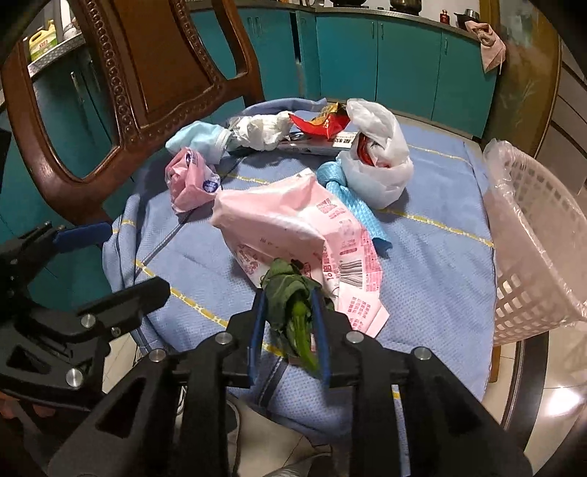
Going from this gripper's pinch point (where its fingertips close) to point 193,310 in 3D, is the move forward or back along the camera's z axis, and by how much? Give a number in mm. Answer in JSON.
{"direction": "forward", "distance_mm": 36}

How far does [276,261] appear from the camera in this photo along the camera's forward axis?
0.141 meters

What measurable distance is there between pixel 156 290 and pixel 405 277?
0.545 feet

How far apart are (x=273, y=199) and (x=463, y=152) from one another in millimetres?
330

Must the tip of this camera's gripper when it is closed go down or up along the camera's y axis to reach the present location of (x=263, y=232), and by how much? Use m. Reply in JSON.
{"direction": "up", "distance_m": 0.040}

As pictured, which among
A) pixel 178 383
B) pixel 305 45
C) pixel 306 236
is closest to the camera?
pixel 178 383

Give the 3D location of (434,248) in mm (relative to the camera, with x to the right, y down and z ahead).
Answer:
(126, 9, 169)

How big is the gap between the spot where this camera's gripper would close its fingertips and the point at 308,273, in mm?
19

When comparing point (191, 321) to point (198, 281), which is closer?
point (191, 321)

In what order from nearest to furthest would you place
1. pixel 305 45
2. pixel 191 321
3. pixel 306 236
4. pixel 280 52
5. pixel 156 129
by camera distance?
pixel 306 236 → pixel 191 321 → pixel 156 129 → pixel 280 52 → pixel 305 45

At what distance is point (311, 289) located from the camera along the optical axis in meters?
0.116

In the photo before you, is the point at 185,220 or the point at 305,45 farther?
the point at 305,45

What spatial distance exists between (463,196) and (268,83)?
1045 mm

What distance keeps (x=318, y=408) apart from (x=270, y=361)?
0.150 feet

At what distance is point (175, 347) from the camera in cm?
15.7

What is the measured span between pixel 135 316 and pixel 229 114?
40.6 centimetres

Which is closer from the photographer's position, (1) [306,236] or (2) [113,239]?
(1) [306,236]

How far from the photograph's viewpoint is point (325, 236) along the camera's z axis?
0.137 metres

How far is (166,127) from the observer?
0.773ft

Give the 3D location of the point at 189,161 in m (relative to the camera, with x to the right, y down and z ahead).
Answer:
(-0.106, -0.080, 0.210)

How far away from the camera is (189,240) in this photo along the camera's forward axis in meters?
0.215

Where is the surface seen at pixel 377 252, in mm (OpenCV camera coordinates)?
(70, 12, 173)

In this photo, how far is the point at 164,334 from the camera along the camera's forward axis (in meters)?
0.160

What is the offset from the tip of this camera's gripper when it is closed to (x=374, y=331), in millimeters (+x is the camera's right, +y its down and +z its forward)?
(53, 24, 1)

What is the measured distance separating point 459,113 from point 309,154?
1.536 meters

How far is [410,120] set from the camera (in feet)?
4.133

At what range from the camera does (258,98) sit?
378 mm
